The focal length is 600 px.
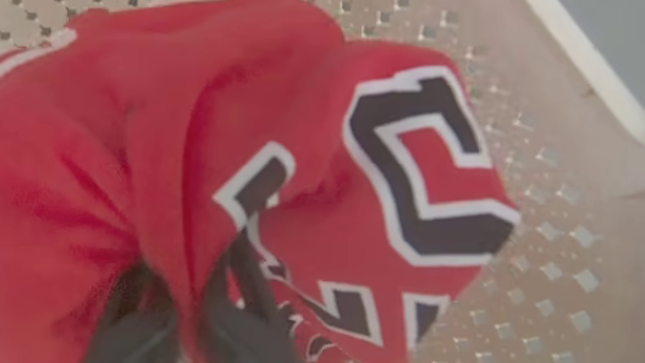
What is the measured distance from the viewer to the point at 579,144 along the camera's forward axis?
209 millimetres

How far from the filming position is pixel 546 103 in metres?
0.21

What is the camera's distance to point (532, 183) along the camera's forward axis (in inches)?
9.20

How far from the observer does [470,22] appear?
0.708ft

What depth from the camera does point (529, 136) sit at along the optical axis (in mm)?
224

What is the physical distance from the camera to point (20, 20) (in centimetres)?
19.6

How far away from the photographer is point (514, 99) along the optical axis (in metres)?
0.22

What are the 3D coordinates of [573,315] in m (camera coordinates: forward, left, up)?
(0.222, -0.083, -0.046)

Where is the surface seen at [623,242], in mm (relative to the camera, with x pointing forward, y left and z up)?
(207, -92, -19)

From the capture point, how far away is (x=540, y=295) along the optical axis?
9.37 inches

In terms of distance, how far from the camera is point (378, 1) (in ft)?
0.79
